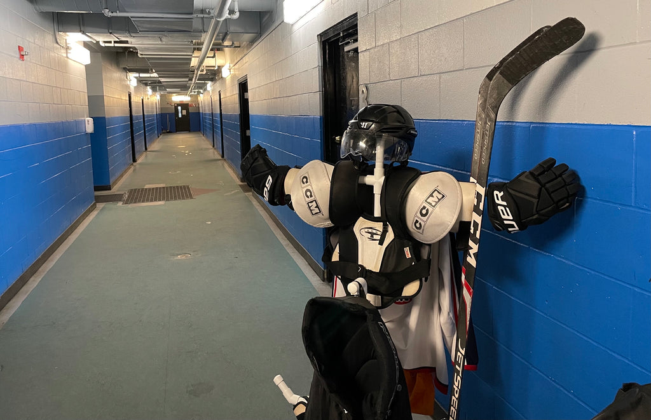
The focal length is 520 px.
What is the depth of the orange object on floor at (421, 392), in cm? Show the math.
Edges: (419, 369), (422, 415)
Real size ≈ 17.5 cm
Size in pixels = √((422 - 419)² + (415 - 369)²) = 46 px
Distance = focal length · real size / size in pixels = 520 · 17.5 / 46 = 197.8 cm
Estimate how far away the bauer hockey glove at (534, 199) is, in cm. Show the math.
Edges: (487, 215), (579, 176)
Real size ≈ 26.4 cm
Size in pixels = √((579 - 487)² + (215 - 176)²) = 100 px
Distance = focal length · real size / size in pixels = 520 · 26.4 / 100 = 137.3 cm
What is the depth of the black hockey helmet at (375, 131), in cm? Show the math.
Edges: (342, 135), (417, 135)
Real size ≈ 25.0 cm
Size in pixels = 417 - 342 = 75 px
Distance = focal length · real size / size in pixels = 520 · 25.0 / 75 = 173.3 cm
